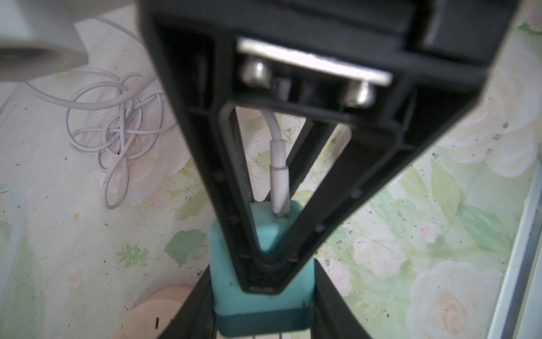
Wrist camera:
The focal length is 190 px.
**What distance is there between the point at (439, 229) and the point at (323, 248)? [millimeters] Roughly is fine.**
108 mm

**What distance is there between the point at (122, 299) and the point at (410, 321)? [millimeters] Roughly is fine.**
271 mm

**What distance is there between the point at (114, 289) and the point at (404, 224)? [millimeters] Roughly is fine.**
294 mm

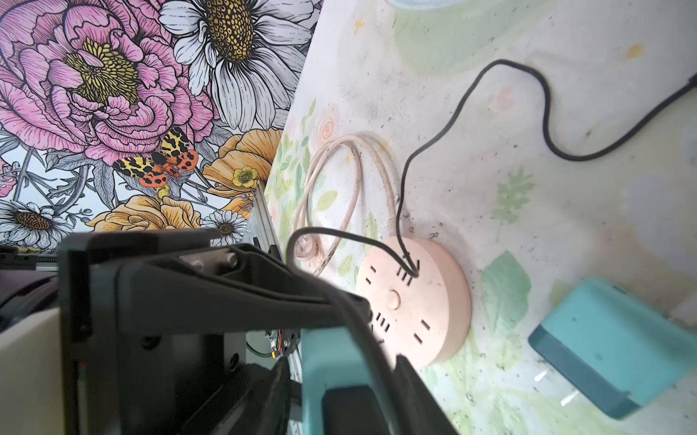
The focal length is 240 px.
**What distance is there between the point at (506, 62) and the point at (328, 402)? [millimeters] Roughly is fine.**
226 mm

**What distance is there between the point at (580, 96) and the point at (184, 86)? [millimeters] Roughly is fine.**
566 mm

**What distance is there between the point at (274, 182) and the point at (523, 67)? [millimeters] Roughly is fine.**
465 mm

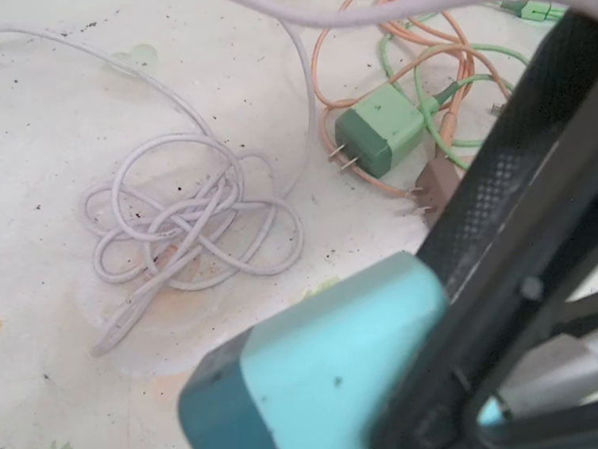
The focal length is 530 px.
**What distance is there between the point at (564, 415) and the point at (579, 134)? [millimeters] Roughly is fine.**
35 mm

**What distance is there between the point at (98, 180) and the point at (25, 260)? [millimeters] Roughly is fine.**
61 mm

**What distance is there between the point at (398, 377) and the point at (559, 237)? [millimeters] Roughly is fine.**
29 mm

